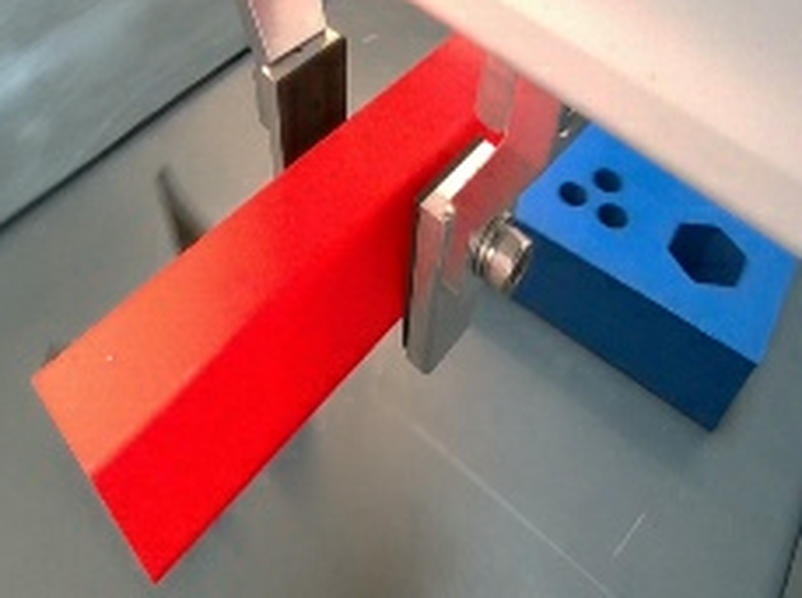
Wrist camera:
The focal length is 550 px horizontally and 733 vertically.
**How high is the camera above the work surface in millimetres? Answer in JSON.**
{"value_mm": 279}

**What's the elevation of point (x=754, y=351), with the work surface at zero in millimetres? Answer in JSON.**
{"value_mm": 49}

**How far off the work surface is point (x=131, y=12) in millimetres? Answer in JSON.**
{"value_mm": 51}

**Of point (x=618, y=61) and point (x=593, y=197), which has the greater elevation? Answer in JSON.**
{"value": "point (x=618, y=61)"}

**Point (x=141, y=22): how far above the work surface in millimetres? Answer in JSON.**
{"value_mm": 44}

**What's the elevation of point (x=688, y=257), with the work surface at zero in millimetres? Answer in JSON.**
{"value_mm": 28}

